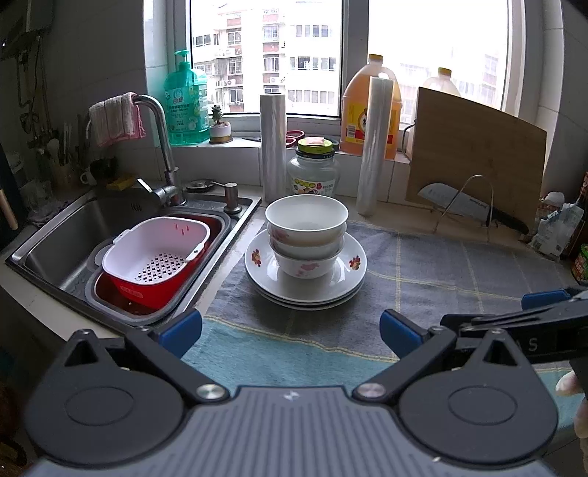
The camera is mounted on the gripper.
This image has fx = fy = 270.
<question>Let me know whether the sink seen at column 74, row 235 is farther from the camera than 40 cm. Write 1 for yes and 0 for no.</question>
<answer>1</answer>
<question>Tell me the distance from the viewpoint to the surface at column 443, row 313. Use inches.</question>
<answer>Depth: 14.3 in.</answer>
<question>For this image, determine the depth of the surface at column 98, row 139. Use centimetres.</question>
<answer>The depth is 45.0 cm.</answer>
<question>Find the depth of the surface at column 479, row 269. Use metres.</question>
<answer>About 0.438 m.</answer>
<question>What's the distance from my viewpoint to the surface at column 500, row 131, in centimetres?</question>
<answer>It's about 43.0 cm away.</answer>
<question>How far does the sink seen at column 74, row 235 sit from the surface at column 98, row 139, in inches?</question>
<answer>I'd say 14.6 in.</answer>
